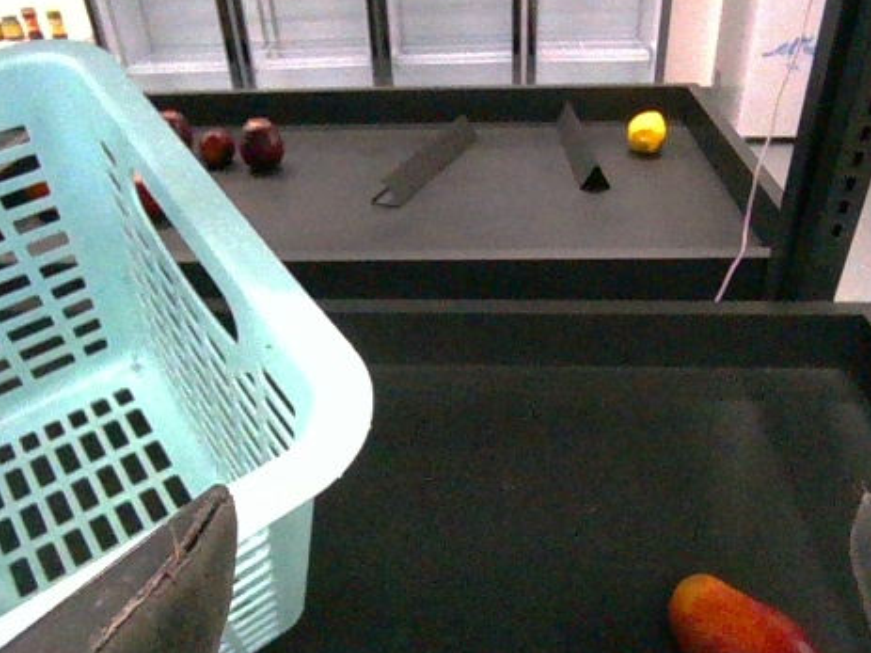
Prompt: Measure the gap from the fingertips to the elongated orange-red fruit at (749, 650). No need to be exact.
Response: approximately 0.44 m

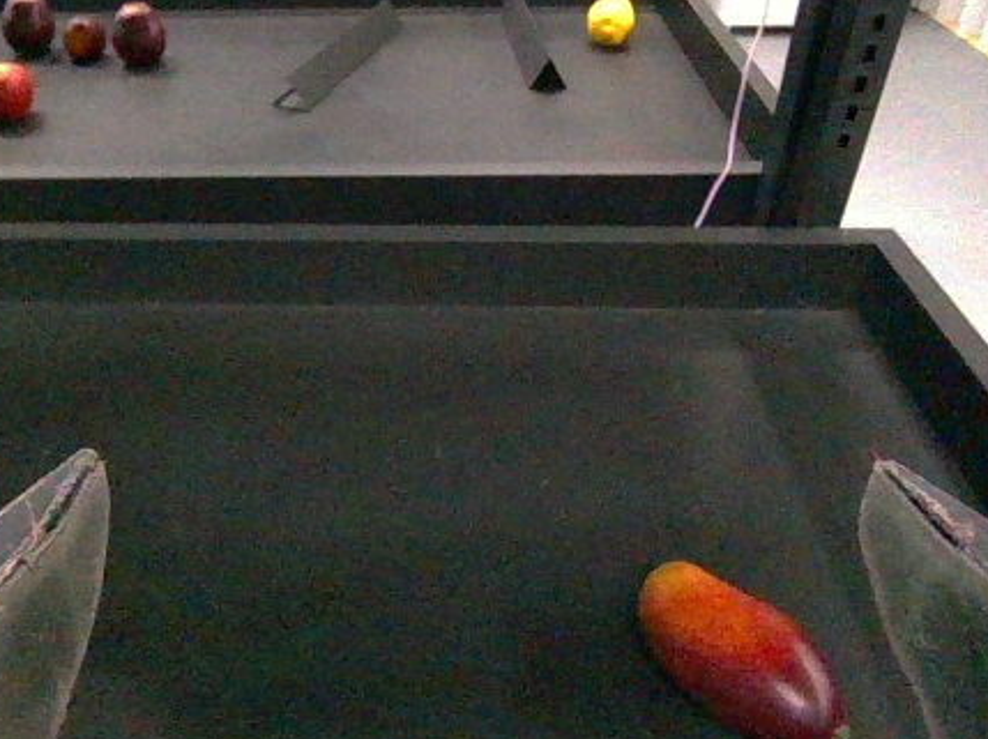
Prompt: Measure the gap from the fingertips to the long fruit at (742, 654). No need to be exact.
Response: approximately 0.45 m

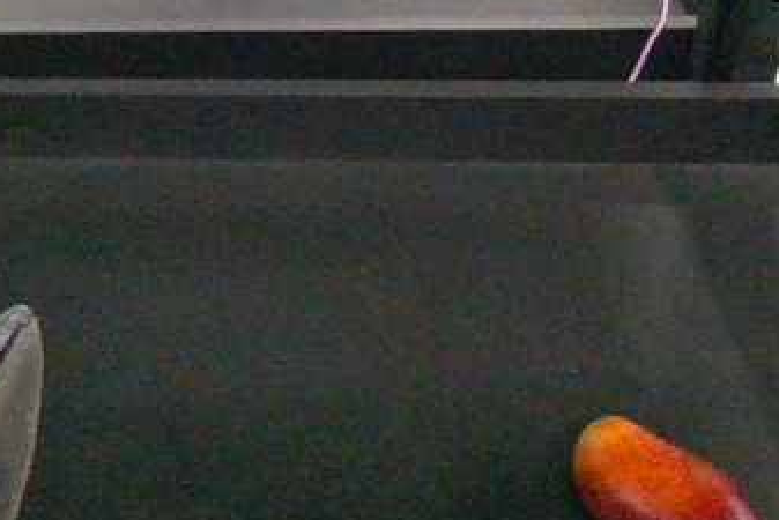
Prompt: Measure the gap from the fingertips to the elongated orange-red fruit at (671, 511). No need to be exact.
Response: approximately 0.45 m

